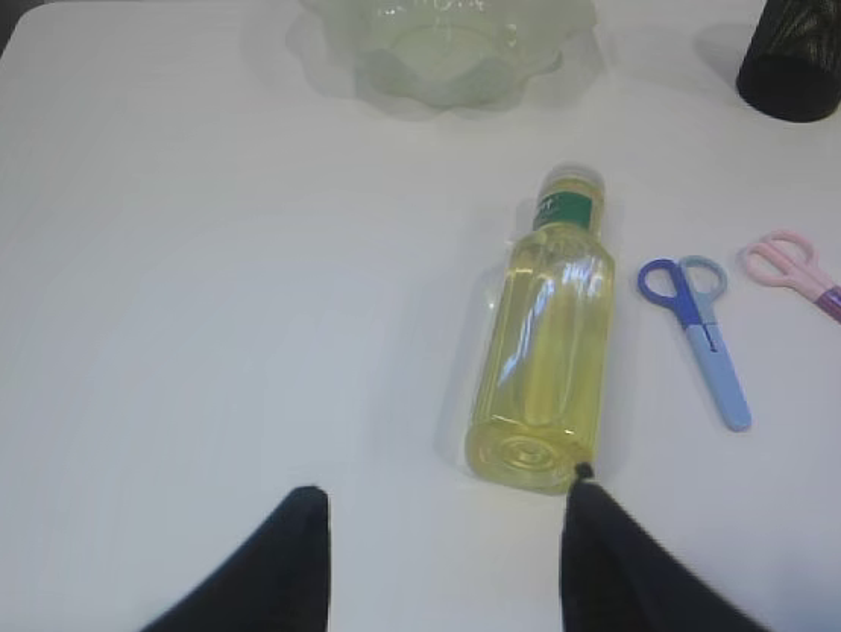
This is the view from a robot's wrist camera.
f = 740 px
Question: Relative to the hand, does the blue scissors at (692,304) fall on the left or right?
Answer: right

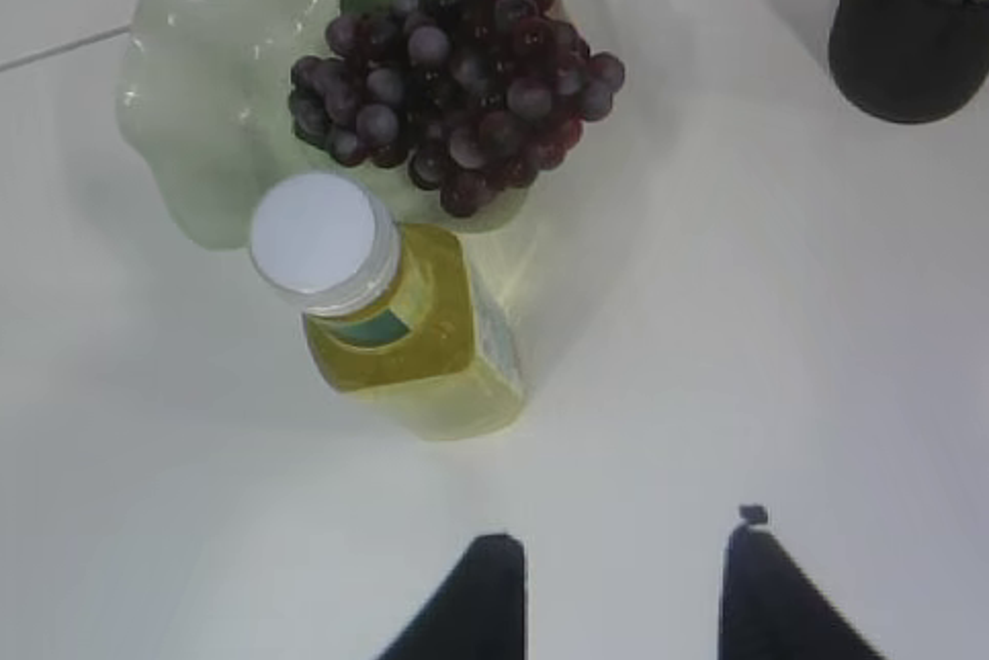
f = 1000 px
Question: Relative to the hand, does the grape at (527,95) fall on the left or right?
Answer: left

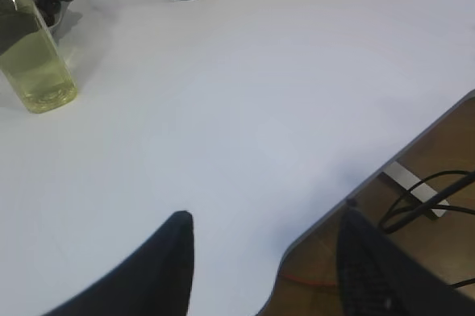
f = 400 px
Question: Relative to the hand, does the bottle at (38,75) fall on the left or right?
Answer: left

